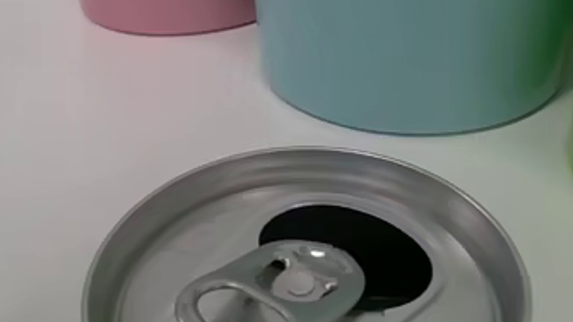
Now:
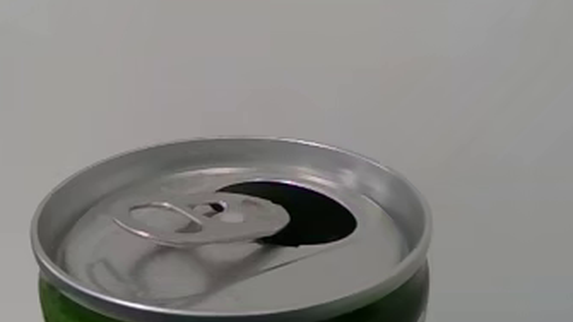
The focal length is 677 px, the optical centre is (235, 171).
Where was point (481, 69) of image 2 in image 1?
out of view
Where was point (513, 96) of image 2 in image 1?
out of view
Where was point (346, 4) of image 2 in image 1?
out of view
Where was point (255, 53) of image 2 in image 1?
out of view
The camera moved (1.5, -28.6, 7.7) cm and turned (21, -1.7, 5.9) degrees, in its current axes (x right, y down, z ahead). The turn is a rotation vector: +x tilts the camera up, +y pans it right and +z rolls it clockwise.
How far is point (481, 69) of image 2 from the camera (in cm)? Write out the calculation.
Match in image 1: out of view, so can't triangulate
Estimated depth ~ 23.3 cm
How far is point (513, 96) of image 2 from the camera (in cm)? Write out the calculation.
Match in image 1: out of view, so can't triangulate
Estimated depth ~ 22.9 cm
